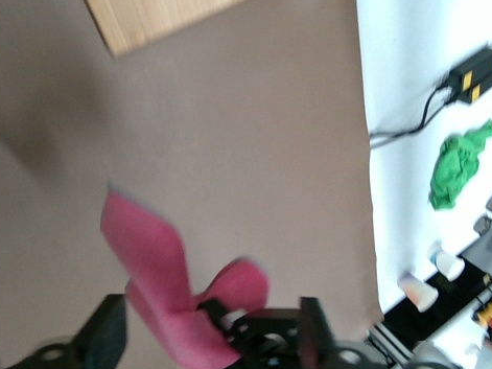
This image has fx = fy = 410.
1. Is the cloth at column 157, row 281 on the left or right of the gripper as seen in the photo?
Left
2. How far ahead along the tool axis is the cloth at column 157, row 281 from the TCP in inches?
2.3 inches
